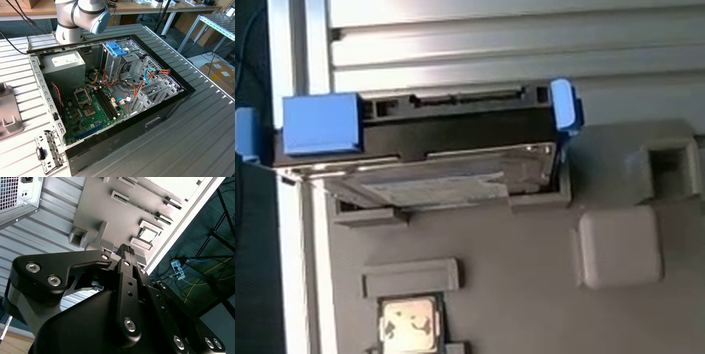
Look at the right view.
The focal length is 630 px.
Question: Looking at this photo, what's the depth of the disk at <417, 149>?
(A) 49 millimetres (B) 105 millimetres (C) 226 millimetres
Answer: C

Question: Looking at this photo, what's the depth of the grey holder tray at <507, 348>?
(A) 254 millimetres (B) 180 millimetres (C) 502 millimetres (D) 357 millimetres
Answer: D

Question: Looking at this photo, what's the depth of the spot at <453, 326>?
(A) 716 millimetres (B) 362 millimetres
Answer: B

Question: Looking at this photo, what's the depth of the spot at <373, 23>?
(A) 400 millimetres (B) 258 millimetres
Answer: A

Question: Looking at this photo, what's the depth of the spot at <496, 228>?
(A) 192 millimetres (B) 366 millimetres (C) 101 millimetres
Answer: B

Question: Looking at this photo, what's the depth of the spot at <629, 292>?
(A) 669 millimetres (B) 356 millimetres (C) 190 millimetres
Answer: B

